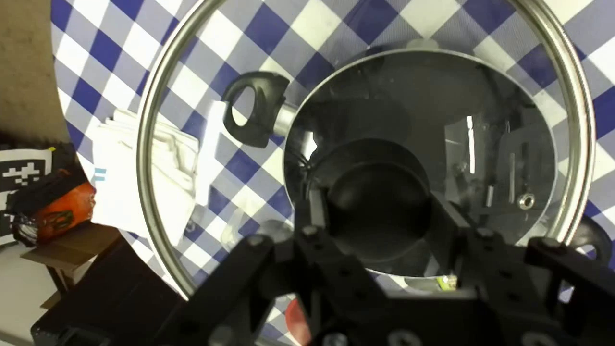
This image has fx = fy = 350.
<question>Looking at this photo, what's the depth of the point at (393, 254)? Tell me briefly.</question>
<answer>Estimated at 158 millimeters.</answer>
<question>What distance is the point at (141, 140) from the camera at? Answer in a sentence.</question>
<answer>I'd estimate 197 millimeters.</answer>
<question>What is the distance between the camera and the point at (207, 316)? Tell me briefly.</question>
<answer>Close to 86 millimeters.</answer>
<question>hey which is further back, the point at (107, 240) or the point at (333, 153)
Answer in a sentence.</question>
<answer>The point at (107, 240) is the more distant one.</answer>
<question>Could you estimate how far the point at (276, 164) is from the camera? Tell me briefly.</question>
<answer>Around 493 millimeters.</answer>
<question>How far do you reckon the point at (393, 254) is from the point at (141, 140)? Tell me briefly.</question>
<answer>Roughly 148 millimeters in a straight line.</answer>
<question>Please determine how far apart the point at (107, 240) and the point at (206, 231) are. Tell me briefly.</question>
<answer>Estimated: 1329 millimeters.</answer>
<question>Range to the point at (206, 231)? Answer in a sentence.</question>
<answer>It's roughly 593 millimeters from the lens.</answer>
